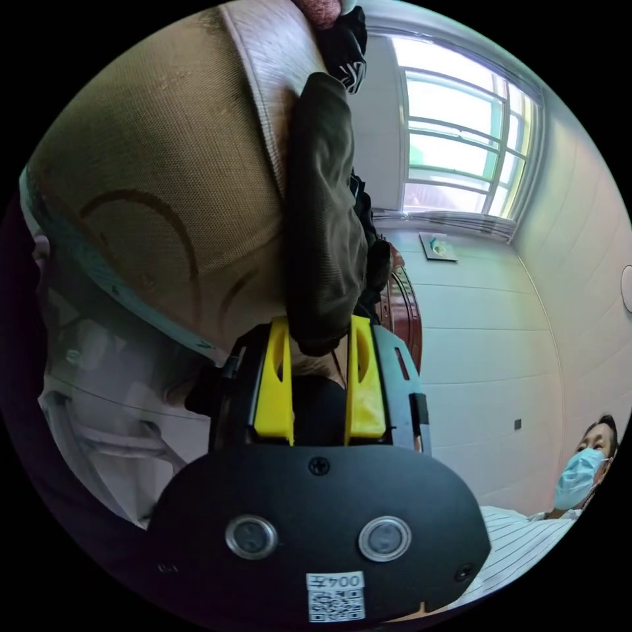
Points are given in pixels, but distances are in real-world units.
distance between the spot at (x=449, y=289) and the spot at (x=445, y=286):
0.07 m
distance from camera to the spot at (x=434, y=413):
1.69 m
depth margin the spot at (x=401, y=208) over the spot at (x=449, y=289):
0.36 m
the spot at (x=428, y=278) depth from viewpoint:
2.47 m
